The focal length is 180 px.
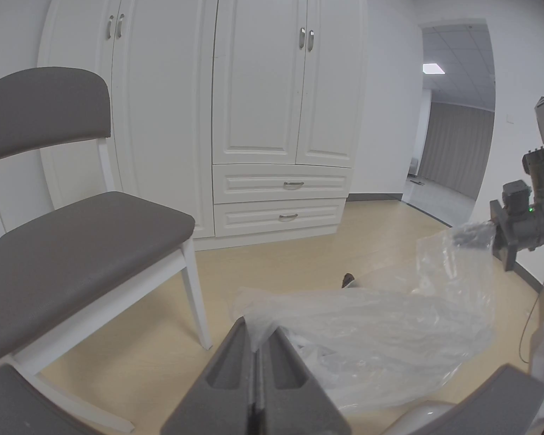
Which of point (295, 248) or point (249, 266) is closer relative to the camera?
point (249, 266)

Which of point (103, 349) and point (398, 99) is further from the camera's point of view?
point (398, 99)

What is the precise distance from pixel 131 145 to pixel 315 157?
0.840m

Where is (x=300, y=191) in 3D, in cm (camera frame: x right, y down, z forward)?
(15.1, -13.5, 95.8)

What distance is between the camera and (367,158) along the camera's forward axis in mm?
1764

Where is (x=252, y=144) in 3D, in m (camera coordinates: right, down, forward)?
(-0.081, -0.321, 0.770)

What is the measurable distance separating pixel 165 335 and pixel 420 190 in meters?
4.691

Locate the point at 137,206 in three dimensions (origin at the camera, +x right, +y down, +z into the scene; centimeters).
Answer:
(-27.4, -2.4, 31.5)

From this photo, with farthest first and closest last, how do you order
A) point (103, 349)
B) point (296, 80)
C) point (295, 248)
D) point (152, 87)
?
1. point (295, 248)
2. point (296, 80)
3. point (152, 87)
4. point (103, 349)

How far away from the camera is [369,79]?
4.548 feet

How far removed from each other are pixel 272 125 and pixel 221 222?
0.515 m

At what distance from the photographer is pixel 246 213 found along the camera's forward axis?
906mm

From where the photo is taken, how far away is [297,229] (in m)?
1.082

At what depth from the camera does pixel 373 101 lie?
4.945 feet

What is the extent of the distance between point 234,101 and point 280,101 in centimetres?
20.7

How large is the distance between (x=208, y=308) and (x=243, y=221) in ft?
1.487

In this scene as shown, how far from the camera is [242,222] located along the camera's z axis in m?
0.921

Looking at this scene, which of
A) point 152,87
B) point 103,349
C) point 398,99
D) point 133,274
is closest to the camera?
point 133,274

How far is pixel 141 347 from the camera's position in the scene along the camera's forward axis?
1.323 ft

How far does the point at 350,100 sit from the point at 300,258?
87.5 centimetres

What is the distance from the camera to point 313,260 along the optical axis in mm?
940

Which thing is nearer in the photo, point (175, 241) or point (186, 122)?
point (175, 241)

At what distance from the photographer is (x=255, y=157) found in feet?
2.613
